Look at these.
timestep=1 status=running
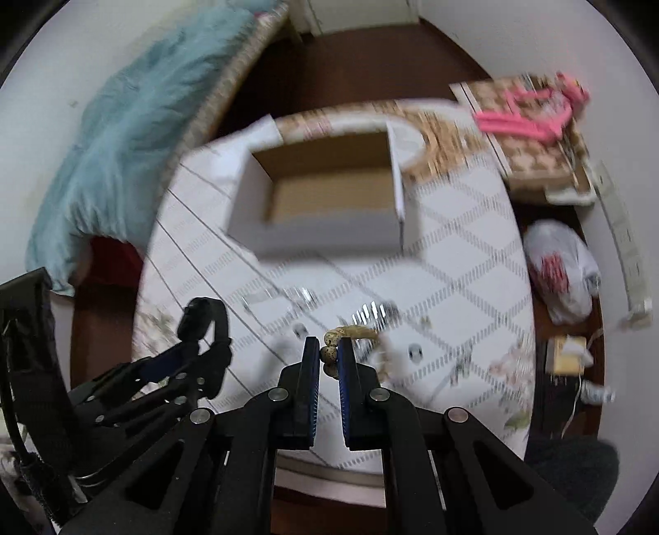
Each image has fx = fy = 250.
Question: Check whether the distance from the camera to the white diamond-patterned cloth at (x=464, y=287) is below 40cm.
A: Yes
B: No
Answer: A

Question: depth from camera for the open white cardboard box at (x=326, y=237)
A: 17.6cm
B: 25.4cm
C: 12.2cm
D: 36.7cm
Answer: B

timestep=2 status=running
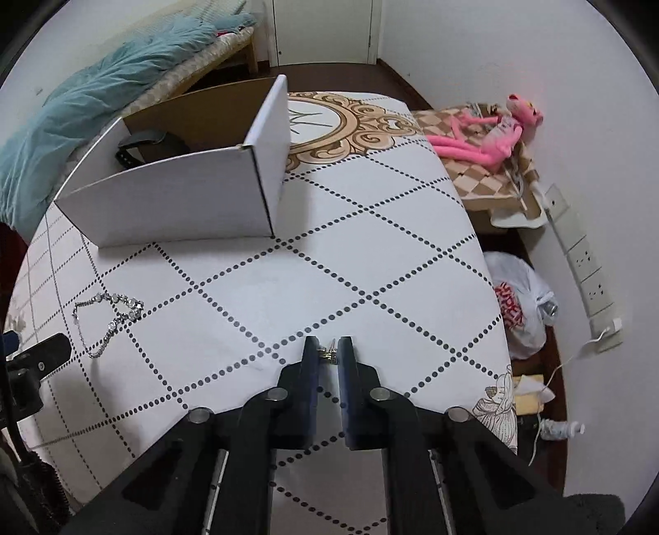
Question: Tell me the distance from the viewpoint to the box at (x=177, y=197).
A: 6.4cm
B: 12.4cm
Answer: B

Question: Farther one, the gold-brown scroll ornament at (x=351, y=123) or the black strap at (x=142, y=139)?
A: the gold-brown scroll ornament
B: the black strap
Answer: A

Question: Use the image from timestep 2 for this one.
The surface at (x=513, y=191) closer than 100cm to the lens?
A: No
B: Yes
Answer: B

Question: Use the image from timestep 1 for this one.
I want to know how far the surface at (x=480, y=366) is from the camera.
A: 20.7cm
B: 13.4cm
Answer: A

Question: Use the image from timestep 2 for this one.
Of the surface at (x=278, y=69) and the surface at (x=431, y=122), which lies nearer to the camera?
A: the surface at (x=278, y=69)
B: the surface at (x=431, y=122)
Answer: B

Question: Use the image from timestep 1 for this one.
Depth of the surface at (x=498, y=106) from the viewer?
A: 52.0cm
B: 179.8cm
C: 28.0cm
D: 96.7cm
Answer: A

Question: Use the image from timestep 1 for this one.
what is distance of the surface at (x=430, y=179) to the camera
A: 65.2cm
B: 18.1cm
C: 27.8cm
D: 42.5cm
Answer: C

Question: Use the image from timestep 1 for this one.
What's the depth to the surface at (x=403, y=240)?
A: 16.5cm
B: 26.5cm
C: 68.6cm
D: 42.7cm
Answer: B

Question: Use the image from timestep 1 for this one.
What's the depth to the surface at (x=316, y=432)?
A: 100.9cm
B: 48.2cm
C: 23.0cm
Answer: C

